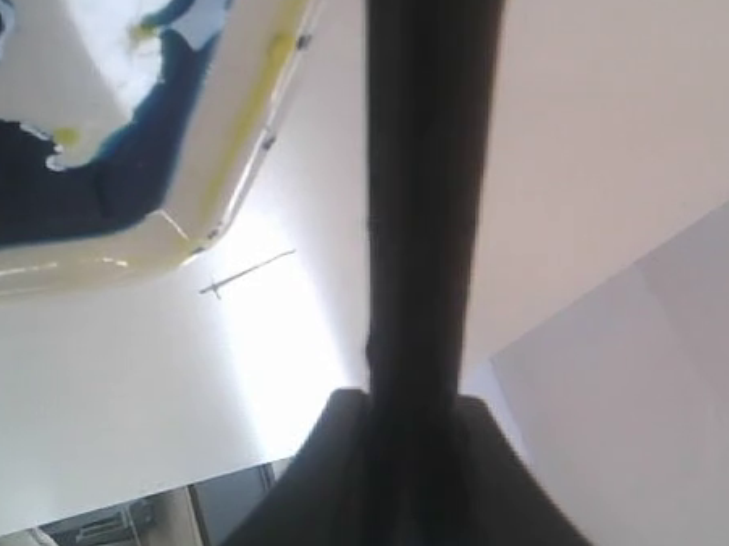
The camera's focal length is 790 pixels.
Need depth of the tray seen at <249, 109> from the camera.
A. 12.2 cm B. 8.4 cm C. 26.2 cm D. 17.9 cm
D

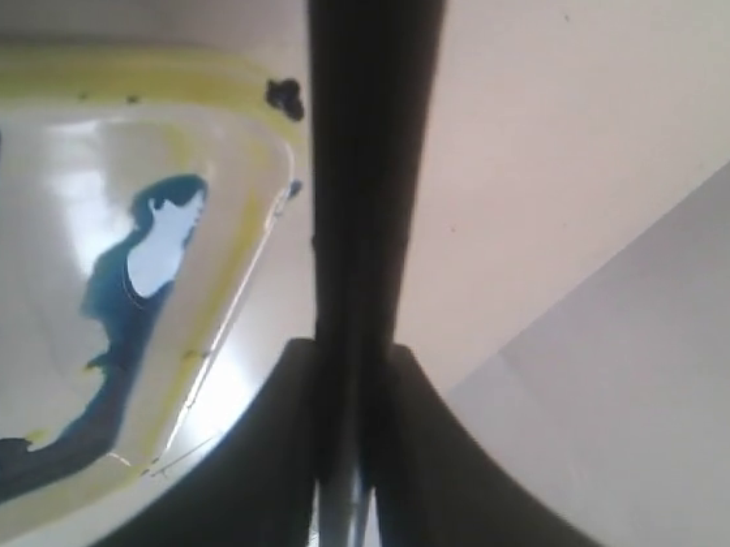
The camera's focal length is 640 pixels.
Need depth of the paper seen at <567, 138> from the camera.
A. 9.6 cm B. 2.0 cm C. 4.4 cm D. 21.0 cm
D

